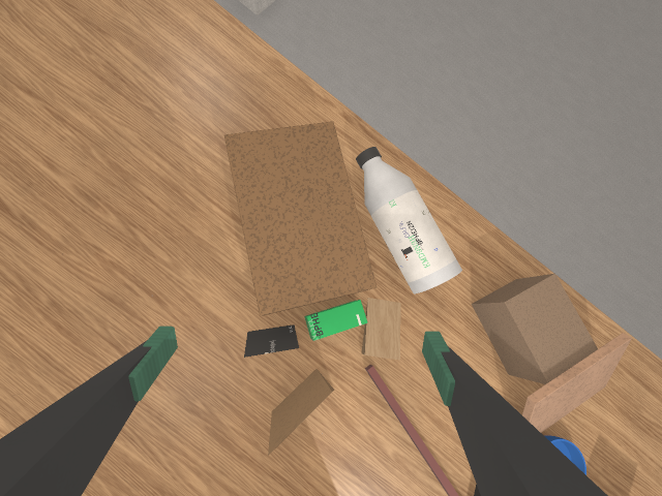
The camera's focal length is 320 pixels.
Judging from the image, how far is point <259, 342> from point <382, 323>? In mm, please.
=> roughly 148 mm
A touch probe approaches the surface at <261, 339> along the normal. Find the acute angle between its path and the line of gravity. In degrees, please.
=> roughly 69°
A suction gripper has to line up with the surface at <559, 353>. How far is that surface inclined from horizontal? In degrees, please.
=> roughly 0°
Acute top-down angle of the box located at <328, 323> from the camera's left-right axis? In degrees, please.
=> roughly 17°
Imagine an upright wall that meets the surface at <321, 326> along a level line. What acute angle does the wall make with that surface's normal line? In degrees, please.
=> roughly 0°
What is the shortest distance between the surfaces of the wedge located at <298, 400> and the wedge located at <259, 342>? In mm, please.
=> roughly 38 mm
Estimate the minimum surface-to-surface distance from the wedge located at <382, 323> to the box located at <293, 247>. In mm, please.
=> roughly 12 mm
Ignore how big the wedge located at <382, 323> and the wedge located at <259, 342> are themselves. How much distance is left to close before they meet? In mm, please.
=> roughly 80 mm
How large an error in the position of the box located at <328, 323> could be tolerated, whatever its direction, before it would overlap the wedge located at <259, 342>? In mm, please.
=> roughly 14 mm
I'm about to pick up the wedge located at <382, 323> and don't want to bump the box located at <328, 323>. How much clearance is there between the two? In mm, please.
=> roughly 5 mm
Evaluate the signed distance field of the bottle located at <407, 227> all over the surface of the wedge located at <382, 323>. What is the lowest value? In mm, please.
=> roughly 22 mm
